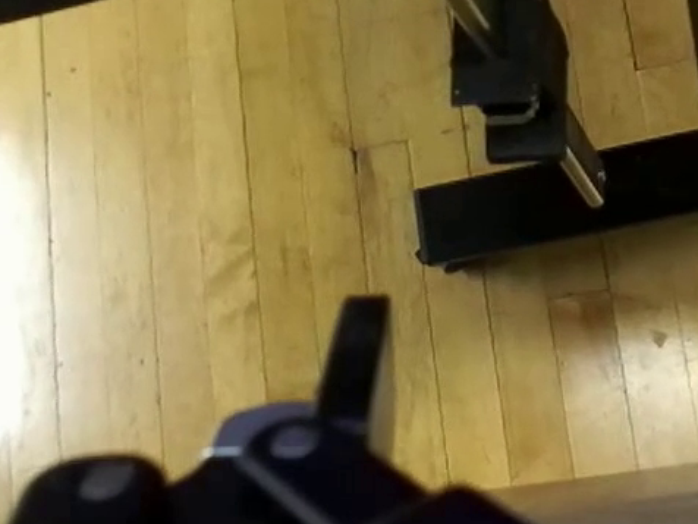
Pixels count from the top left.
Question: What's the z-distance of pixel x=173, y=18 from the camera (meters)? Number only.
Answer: 1.181

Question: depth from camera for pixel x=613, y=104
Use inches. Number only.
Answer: 39.2

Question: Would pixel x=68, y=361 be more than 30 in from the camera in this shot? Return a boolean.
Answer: true

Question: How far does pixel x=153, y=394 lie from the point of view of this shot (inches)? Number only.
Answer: 44.2

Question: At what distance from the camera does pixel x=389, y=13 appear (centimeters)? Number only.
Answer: 109.3

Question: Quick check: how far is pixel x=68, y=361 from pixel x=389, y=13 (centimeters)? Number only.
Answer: 49.2

